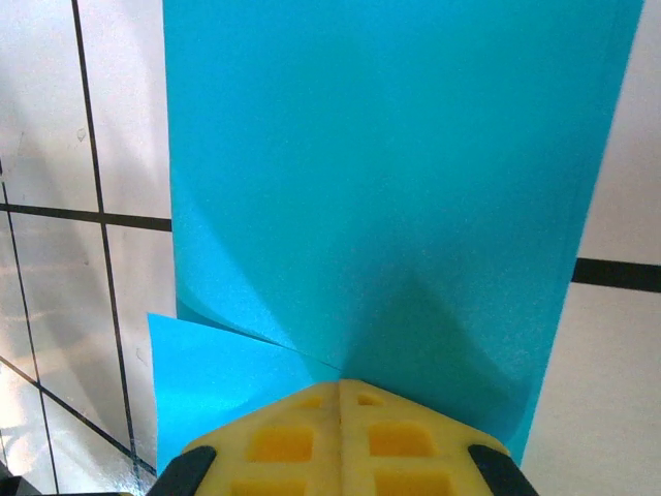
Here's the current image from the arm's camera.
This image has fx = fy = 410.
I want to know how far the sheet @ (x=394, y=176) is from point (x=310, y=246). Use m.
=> 0.026 m
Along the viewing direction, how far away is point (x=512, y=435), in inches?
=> 2.9 in
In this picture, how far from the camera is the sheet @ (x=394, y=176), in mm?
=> 77 mm
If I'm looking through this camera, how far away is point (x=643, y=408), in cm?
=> 6.0 cm
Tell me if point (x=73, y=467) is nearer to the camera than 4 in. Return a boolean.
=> False
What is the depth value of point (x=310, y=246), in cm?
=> 9.2 cm
